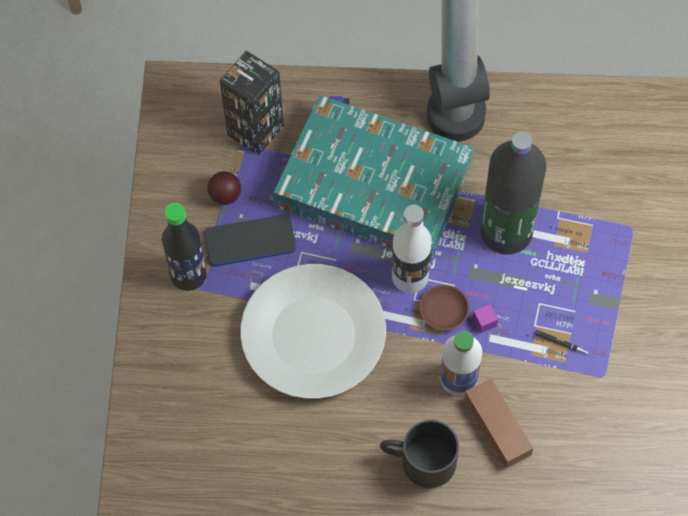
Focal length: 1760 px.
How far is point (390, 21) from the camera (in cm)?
415.7
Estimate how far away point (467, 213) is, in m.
2.935
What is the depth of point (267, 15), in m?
4.167
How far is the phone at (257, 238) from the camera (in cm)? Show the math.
Physical size ≈ 14.4 cm
Edges: (207, 247), (293, 232)
Size in pixels = √((293 − 207)² + (247 − 232)²) = 87 px
Depth = focal length × physical size / size in pixels = 1760 × 14.4 / 87 = 291.3 cm
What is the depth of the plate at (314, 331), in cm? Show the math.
Physical size ≈ 23.2 cm
Edges: (241, 331), (385, 331)
Size in pixels = 385 − 241 = 144 px
Depth = focal length × physical size / size in pixels = 1760 × 23.2 / 144 = 283.6 cm
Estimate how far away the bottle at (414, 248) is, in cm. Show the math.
Physical size ≈ 5.8 cm
Edges: (393, 248), (430, 249)
Size in pixels = √((430 − 393)² + (249 − 248)²) = 37 px
Depth = focal length × physical size / size in pixels = 1760 × 5.8 / 37 = 275.9 cm
